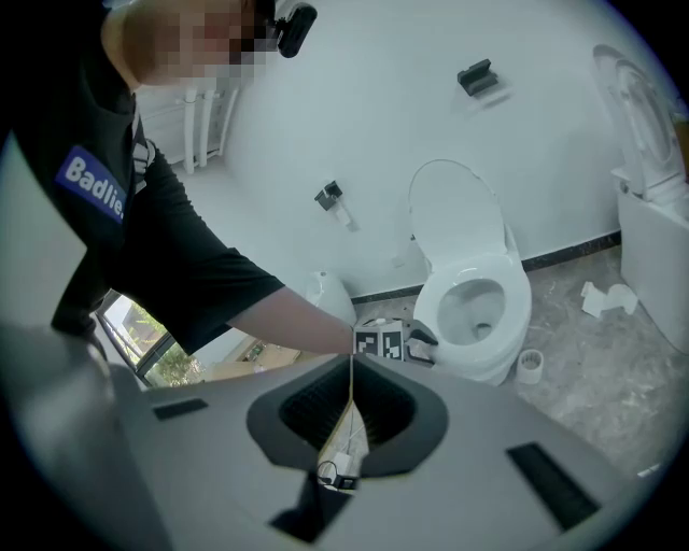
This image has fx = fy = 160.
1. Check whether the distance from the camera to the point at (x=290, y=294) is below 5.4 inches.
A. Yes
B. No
B
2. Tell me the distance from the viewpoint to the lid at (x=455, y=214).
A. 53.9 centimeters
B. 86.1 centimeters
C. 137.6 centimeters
A
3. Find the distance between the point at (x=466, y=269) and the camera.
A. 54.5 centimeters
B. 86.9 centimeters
A
